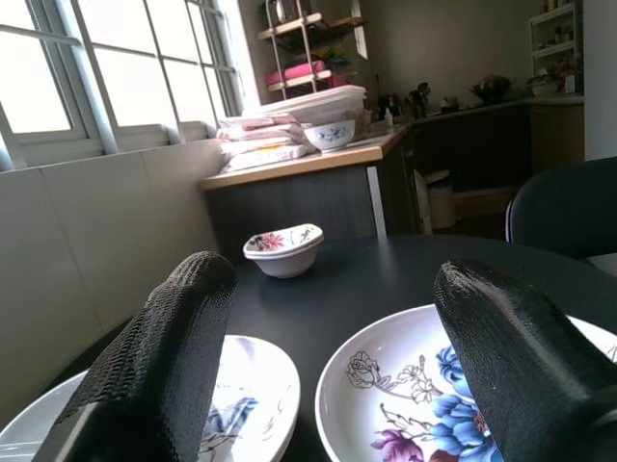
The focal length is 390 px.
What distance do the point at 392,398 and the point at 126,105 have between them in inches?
32.09

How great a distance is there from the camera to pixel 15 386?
45.1 cm

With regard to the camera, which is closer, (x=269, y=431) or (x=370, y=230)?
(x=269, y=431)

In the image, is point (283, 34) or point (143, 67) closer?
point (143, 67)

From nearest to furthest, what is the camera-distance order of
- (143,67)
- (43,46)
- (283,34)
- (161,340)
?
(161,340) → (43,46) → (143,67) → (283,34)

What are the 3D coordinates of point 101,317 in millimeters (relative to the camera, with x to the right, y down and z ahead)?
(-309, 129, 581)

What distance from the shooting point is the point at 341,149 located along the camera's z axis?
34.03 inches

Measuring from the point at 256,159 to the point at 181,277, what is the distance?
837 millimetres

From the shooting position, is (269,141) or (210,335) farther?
(269,141)

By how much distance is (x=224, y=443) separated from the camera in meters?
0.29

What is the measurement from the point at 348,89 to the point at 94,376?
1.03 m

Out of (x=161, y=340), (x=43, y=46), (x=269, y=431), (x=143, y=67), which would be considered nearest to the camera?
(x=161, y=340)

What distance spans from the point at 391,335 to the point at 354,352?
4.1cm

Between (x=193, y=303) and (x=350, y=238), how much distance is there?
757mm

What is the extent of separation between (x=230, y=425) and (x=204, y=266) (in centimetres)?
26.6

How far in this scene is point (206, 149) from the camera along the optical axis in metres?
0.91

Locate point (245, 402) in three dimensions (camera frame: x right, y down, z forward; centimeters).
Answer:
(-5.4, 14.4, 32.7)

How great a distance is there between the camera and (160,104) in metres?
0.92

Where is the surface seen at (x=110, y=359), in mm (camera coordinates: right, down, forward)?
(-32, 21, 63)

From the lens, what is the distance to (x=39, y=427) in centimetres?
29.9

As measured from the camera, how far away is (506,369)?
0.232ft

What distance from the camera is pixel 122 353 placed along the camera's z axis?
0.207 feet

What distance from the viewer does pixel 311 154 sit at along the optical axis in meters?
0.88
